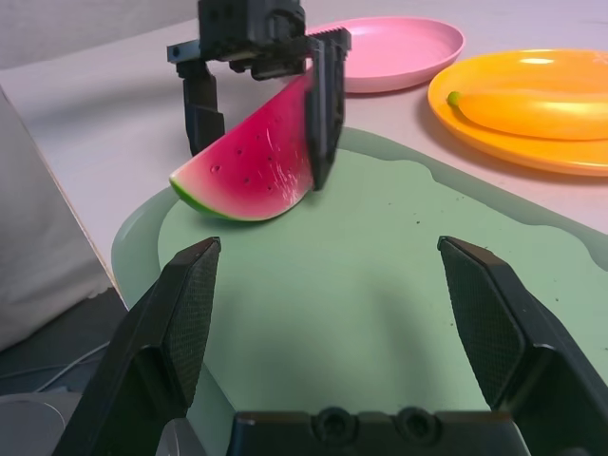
Need the camera-distance difference: the point at <457, 15> minus the point at <567, 139>. (Unit: mm) Format: JSON
Answer:
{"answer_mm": 246}
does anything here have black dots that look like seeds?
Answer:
yes, the red slice has small black seed-like dots on it.
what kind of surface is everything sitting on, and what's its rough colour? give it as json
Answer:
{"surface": "table", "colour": "pale pinkish white"}
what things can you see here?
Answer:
there's a watermelon slice, a pink plate, an orange plate with a long yellow-orange item on it, a green mat and some black gripper parts.
camera to the point at <274, 171> distance pls
(Unit: mm) Format: JSON
Answer:
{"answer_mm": 236}
How far into the scene is the pink plate at <404, 57>, counting from the camera? (Unit: mm) Format: JSON
Answer:
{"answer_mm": 415}
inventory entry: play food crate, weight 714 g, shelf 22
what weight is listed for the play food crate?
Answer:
714 g
Which one is less deep in the scene, the point at <579, 77> or the point at <73, 262>? Format: JSON
Answer:
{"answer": "point at <579, 77>"}
